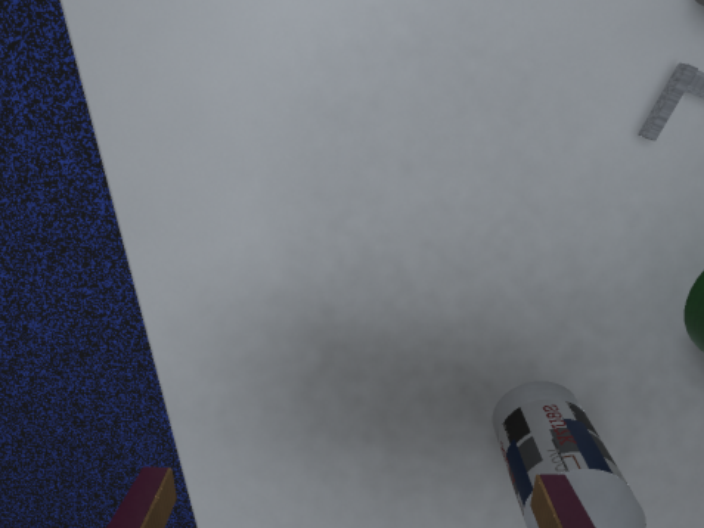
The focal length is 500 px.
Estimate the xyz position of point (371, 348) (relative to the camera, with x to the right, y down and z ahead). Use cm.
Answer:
(1.0, 4.5, 26.6)

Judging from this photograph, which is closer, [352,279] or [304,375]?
[352,279]

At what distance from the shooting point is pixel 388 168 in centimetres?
22.8

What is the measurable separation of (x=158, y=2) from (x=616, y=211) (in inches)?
8.57

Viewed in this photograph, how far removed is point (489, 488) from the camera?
0.991 feet

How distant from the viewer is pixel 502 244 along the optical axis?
241 mm

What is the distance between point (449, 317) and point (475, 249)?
0.126 ft

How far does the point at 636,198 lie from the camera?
230 mm

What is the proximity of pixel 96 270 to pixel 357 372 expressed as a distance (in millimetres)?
841

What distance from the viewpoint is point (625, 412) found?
0.277 meters

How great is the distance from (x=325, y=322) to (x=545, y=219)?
118mm

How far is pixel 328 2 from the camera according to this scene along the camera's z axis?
0.664ft

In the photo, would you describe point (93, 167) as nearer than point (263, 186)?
No

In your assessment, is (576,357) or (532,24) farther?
(576,357)

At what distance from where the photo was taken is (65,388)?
41.99 inches

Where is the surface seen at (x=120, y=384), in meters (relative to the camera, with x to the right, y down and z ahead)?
(-0.487, 0.253, 1.058)

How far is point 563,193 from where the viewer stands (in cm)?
23.0

